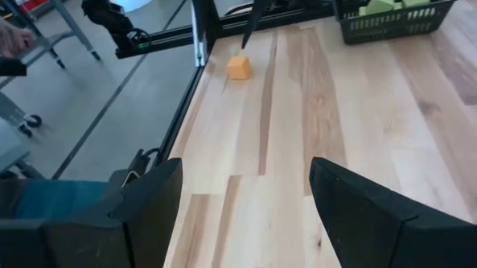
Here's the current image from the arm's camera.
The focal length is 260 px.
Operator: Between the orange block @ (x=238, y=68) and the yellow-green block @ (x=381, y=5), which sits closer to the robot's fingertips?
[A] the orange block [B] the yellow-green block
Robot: [A] the orange block
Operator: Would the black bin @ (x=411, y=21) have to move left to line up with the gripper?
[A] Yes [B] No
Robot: [A] Yes
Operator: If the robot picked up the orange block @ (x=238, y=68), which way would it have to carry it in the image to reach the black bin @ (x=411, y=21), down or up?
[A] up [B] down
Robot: [A] up
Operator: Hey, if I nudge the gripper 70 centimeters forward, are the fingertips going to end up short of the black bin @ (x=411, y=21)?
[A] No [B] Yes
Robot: [A] No
